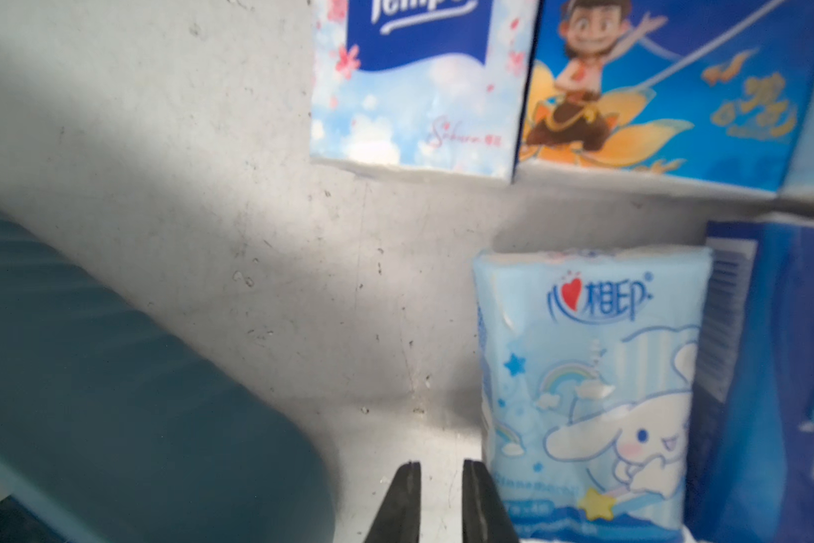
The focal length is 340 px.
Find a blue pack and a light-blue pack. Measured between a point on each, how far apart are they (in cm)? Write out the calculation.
Blue pack: pixel (811, 475), depth ~ 7.2 cm
Light-blue pack: pixel (588, 322), depth ~ 7.4 cm
Gap in the image plane ~ 5.6 cm
Depth gap = 7.4 - 7.2 = 0.2 cm
Distance = sqrt(gap in the image plane**2 + depth gap**2) = sqrt(5.6**2 + 0.2**2) = 5.6 cm
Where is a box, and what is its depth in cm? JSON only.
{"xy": [671, 79], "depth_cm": 6.5}
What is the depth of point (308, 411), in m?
0.13
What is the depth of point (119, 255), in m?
0.13
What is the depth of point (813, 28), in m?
0.06
